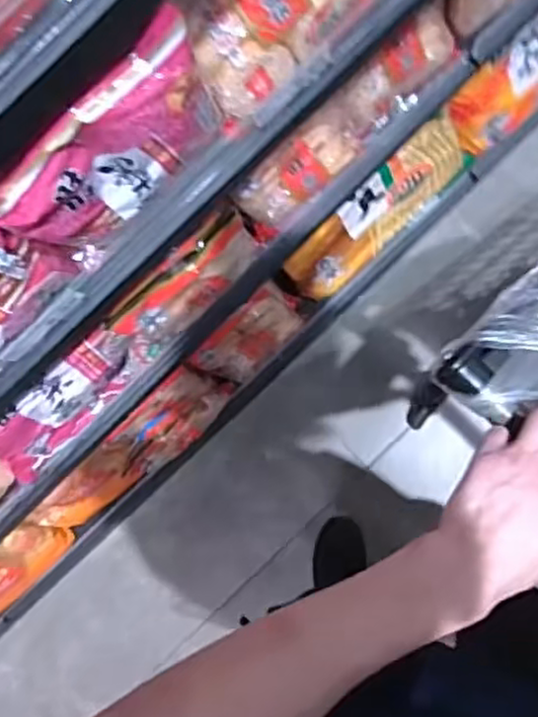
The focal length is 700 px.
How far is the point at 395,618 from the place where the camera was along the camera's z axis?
1.265ft

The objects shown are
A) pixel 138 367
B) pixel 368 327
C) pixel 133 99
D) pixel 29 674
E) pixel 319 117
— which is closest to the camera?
pixel 133 99

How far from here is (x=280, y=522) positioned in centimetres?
148.1

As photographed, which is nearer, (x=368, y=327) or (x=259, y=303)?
(x=259, y=303)

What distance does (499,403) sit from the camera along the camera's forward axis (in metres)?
0.497

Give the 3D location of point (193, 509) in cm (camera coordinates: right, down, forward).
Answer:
(-15.7, 31.5, 147.8)

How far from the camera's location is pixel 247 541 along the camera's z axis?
1.480 meters

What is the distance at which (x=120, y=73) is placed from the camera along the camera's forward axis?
43.4 cm

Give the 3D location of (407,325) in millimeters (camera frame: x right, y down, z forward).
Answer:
(280, -67, 1397)

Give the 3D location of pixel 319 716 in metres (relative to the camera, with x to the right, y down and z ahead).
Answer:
(0.025, 0.178, 0.354)

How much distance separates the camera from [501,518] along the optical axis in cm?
43.4

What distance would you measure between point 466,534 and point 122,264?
399 mm

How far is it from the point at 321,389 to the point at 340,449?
131mm

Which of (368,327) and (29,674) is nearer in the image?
(368,327)

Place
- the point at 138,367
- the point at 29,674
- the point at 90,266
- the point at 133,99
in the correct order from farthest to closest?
the point at 29,674 > the point at 138,367 > the point at 90,266 > the point at 133,99

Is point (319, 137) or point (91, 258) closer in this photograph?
point (91, 258)

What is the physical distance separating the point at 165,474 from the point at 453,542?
111.0 centimetres

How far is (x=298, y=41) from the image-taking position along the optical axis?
0.574m

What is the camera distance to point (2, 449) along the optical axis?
84.6 centimetres

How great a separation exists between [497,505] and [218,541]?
1.111m

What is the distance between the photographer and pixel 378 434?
4.664ft

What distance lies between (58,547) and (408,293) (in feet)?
2.748

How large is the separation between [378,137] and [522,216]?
0.605 meters
